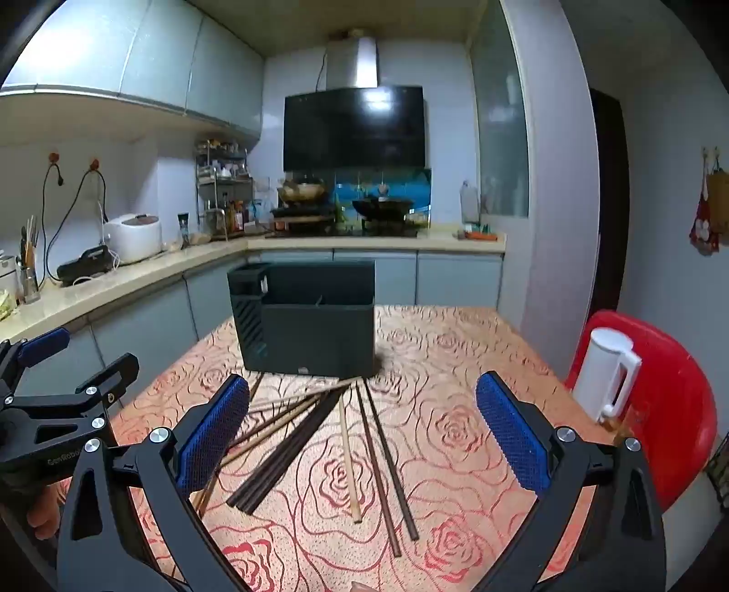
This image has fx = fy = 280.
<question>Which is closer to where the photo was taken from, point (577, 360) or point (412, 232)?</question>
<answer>point (577, 360)</answer>
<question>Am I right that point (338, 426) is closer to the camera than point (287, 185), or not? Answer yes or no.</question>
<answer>yes</answer>
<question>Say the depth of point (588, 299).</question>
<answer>825 mm</answer>
